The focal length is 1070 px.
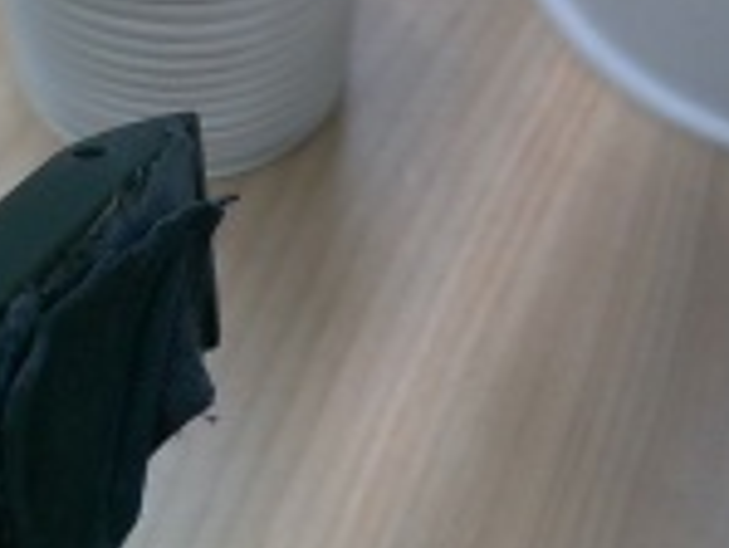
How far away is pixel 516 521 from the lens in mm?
214

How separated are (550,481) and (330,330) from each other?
0.05m

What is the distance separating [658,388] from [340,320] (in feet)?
0.23

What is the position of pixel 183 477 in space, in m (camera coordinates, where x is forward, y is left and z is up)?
(0.212, 0.033, -0.037)

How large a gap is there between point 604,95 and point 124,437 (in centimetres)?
19.4

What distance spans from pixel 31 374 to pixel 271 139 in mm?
162

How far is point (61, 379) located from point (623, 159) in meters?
0.19

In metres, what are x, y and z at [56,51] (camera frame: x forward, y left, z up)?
(0.201, 0.055, 0.041)

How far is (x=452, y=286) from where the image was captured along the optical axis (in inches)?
9.12

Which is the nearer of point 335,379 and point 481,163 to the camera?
point 335,379

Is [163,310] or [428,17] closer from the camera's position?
[163,310]

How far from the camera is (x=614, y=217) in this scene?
0.793 ft

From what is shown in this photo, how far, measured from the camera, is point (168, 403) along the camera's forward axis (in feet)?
0.30

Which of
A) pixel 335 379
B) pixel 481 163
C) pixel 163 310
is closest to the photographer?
pixel 163 310

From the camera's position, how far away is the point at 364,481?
0.703 ft

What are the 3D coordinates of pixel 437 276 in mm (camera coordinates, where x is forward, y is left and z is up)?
(232, -16, 0)

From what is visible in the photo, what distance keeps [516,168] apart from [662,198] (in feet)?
0.12

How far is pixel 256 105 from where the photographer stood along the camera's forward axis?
0.705ft

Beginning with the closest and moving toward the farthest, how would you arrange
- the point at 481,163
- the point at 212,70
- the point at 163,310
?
the point at 163,310 < the point at 212,70 < the point at 481,163

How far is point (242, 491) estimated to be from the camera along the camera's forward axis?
0.21 meters

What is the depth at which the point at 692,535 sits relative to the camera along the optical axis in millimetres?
215

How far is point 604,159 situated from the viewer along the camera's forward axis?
248mm

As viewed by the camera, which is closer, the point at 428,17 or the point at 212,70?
the point at 212,70
